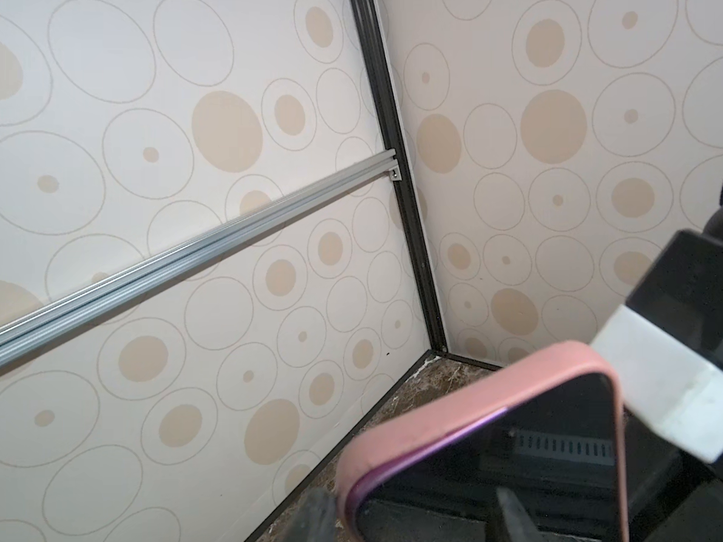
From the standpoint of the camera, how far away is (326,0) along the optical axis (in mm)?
726

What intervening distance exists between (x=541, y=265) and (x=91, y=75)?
0.709 m

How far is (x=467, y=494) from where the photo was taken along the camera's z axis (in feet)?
0.311

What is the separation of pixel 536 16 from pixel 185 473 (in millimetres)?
811

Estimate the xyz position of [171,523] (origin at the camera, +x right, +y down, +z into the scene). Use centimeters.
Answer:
(-27.2, 34.4, 62.4)

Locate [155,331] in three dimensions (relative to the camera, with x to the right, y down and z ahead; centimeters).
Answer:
(-27.4, 7.7, 59.0)

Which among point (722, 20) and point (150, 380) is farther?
point (150, 380)

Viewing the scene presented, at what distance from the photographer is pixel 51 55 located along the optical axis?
1.624 ft

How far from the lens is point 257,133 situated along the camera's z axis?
2.170 ft

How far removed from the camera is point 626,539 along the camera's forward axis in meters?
0.125

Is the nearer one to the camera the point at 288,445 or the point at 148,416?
the point at 148,416

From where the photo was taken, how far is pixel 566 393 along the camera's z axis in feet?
0.294

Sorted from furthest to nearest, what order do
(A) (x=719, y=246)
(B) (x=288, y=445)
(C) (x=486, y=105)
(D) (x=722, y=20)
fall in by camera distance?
1. (B) (x=288, y=445)
2. (C) (x=486, y=105)
3. (D) (x=722, y=20)
4. (A) (x=719, y=246)

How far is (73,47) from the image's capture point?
1.660ft

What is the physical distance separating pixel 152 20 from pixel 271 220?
0.902 ft

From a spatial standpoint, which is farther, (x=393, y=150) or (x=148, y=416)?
(x=393, y=150)

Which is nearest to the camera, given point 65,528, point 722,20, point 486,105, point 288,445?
point 722,20

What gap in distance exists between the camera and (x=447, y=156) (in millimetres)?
776

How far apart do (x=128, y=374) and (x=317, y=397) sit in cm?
32.0

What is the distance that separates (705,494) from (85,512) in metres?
0.664

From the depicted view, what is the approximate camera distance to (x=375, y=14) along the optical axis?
755 mm

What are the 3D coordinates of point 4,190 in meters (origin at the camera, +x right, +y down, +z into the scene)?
(-0.371, -0.078, 0.478)

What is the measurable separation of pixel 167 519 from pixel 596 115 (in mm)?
830
